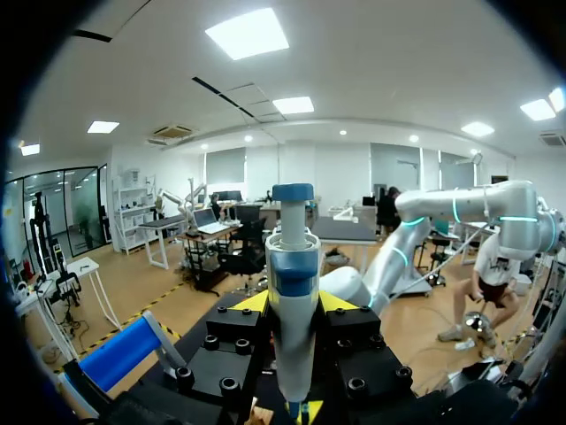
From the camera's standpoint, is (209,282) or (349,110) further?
(349,110)

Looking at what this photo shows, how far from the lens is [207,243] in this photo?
9.583 ft

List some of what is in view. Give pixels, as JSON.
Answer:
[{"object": "pipette", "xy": [293, 292]}]

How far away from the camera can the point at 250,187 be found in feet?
17.87

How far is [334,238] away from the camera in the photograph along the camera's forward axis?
1782mm

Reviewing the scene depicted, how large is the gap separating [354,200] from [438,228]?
3.09 m

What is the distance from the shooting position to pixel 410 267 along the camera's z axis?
208.5 cm

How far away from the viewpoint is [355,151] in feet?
15.59

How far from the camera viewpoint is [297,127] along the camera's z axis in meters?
3.70

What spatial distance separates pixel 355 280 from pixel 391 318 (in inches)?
65.93

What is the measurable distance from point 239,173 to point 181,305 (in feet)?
14.42

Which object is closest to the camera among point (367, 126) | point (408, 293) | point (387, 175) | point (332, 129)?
point (408, 293)

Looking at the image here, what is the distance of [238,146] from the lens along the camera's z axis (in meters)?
5.11

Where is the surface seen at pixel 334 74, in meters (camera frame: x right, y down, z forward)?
(0.508, -1.745, 1.692)

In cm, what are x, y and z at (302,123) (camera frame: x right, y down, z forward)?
(21.9, -197.1, 341.8)

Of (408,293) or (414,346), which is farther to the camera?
(408,293)

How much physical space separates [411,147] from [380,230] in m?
2.71

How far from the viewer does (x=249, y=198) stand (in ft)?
18.05
